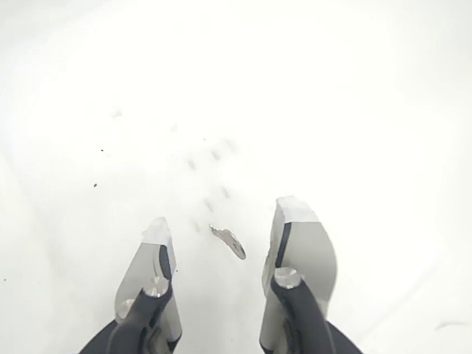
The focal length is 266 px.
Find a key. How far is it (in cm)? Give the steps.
Location: (229, 241)
Edge pixels: (216, 227), (246, 255)
Size in pixels = sqrt((246 - 216)**2 + (255 - 227)**2) = 41 px
Actual size ~ 2.5 cm
Depth = focal length * actual size / size in pixels = 266 * 2.5 / 41 = 16.2 cm
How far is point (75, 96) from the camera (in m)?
0.190
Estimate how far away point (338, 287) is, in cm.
16.5
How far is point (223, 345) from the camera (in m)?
0.152
